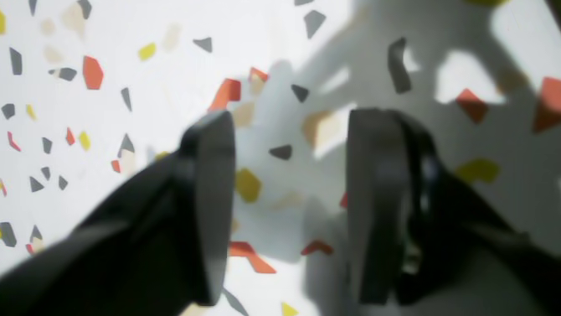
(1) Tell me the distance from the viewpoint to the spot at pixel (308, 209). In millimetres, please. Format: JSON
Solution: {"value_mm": 152}
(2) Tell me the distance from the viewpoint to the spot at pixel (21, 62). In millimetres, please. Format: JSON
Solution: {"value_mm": 211}
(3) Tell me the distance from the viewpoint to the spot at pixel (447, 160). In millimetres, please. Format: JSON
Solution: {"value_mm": 126}
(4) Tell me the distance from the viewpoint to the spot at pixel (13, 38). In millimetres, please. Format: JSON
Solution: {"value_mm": 210}
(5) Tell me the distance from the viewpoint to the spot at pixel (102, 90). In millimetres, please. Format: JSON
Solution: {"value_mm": 189}
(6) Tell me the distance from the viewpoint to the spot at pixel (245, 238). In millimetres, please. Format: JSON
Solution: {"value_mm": 168}
